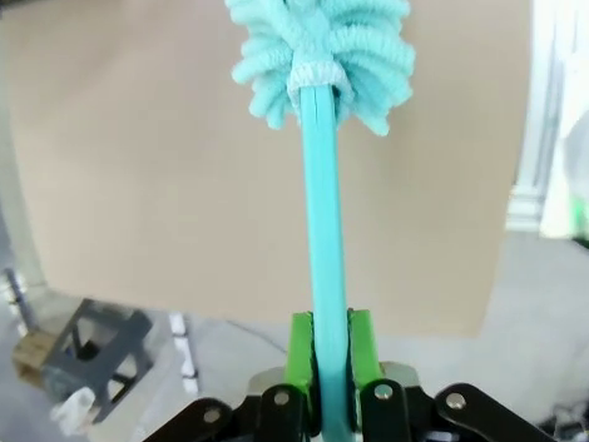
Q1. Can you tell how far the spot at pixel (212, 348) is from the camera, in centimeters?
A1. 175.7

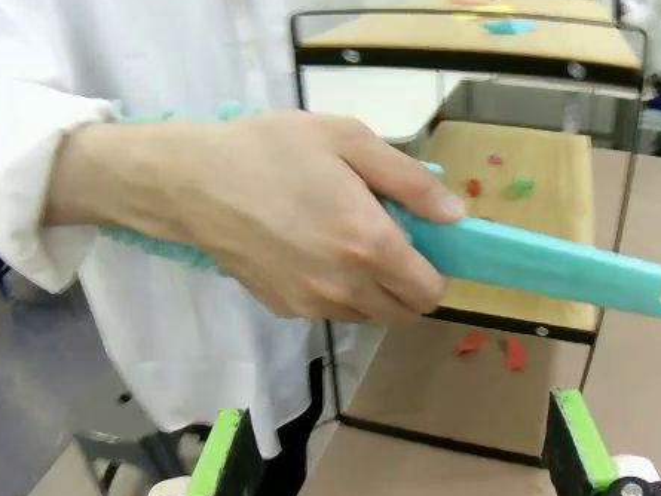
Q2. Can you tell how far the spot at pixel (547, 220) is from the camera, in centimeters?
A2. 46.2

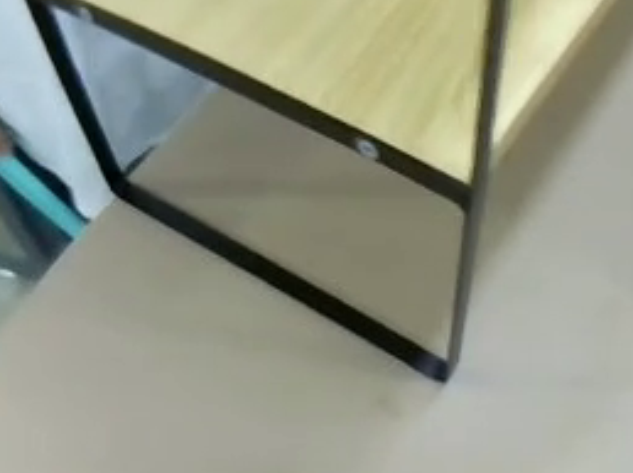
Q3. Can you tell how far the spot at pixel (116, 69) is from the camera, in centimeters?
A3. 61.0

